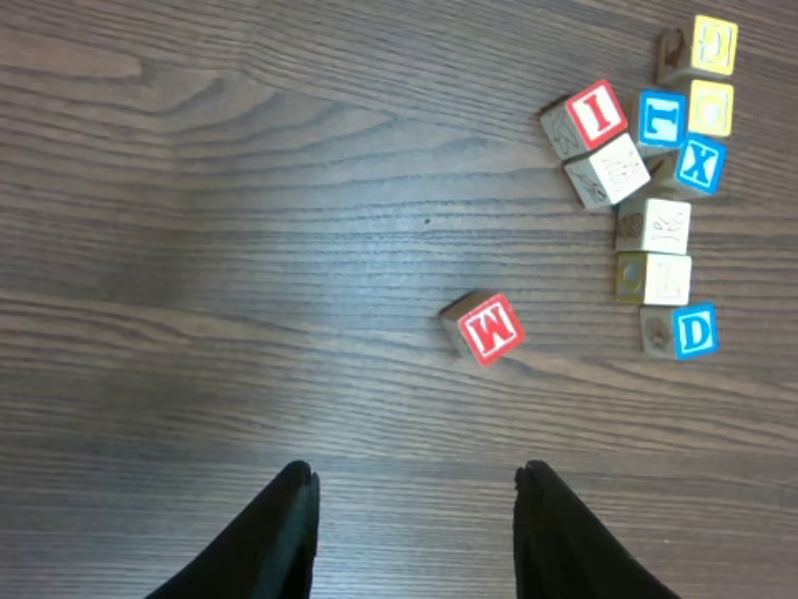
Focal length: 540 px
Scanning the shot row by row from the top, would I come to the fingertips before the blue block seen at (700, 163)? no
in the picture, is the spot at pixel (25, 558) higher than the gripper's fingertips no
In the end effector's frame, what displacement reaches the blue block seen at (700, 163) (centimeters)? right 17.0 cm; up 0.6 cm; forward 24.6 cm
